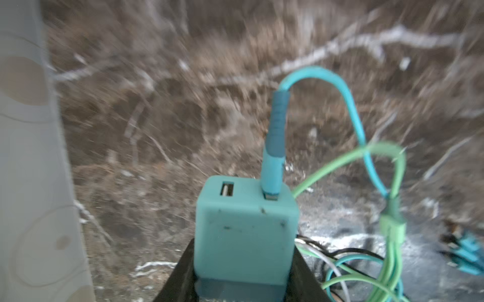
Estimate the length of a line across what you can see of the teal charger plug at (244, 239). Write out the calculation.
Physical size ≈ 3.9 cm
Edges: (195, 235), (294, 244)
Size in the image = sqrt((294 - 195)^2 + (244 - 235)^2) = 99 px
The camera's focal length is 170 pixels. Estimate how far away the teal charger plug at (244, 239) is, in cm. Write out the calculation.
Distance from the camera = focal length * physical size / size in the image = 170 * 3.9 / 99 = 6.7 cm
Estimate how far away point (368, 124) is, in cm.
14.4
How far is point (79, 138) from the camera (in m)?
0.205
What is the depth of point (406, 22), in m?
0.129
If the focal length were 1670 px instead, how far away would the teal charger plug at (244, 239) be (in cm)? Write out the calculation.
Distance from the camera = focal length * physical size / size in the image = 1670 * 3.9 / 99 = 65.8 cm
